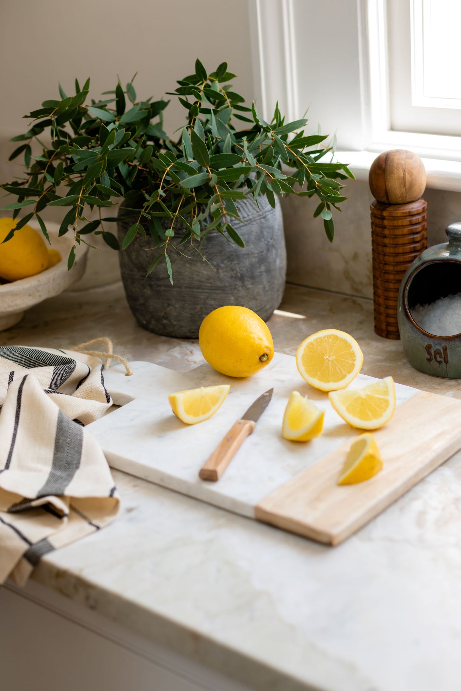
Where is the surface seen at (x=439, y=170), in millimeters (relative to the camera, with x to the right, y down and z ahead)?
(307, -257, 1037)

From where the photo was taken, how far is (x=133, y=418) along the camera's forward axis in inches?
34.8

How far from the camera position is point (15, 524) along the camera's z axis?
71 cm

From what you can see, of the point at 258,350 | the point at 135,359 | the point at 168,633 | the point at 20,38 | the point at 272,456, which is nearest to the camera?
the point at 168,633

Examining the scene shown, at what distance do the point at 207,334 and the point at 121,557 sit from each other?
1.22 feet

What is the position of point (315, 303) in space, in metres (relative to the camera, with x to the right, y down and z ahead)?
(0.15, -0.07, 1.26)

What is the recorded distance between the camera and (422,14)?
1.09 meters

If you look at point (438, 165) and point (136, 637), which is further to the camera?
point (438, 165)

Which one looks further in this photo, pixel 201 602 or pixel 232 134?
pixel 232 134

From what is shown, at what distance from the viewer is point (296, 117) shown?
3.96 ft

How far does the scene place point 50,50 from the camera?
5.02 feet

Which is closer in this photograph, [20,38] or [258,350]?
[258,350]

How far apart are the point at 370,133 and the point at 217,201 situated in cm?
34

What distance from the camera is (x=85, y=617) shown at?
0.70 metres

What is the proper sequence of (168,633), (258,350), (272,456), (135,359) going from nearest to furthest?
1. (168,633)
2. (272,456)
3. (258,350)
4. (135,359)

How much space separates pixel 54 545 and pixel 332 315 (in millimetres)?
675

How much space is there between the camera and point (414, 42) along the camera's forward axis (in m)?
1.10

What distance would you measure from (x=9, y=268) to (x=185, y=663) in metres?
0.72

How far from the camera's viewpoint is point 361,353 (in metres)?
0.90

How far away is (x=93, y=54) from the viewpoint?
4.78 feet

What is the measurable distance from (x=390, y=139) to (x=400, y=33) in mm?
159

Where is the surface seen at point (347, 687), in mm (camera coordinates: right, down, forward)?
(84, 247, 507)

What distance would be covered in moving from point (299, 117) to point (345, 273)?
28cm
